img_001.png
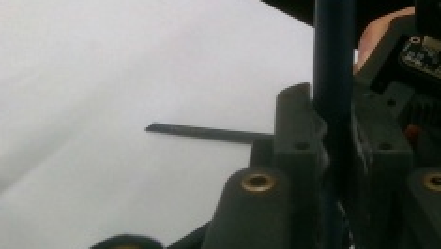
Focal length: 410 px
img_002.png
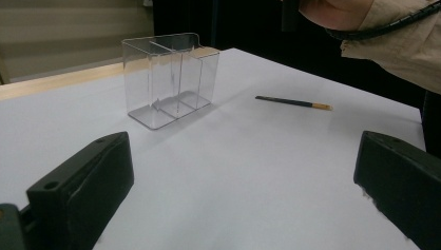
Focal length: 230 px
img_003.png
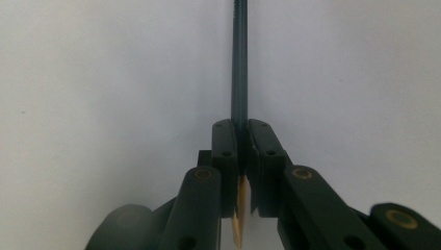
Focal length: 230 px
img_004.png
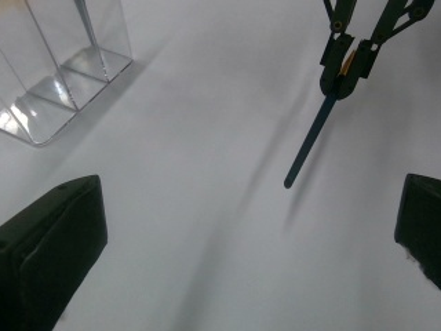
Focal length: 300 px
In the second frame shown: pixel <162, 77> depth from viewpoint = 26.7 cm.
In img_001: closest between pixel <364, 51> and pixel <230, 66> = Pixel <364, 51>.
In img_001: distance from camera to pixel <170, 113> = 29.4 cm.
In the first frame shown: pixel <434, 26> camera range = 13.0 cm.
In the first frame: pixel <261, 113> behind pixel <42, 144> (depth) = 7.2 cm.
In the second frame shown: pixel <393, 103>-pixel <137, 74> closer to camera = Pixel <137, 74>.
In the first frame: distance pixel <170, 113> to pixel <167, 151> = 3.6 cm.
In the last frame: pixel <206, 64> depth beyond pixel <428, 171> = 6.5 cm.
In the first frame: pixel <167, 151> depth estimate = 26.9 cm.
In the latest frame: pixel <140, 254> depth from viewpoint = 18.5 cm.
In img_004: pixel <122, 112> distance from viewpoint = 25.4 cm.
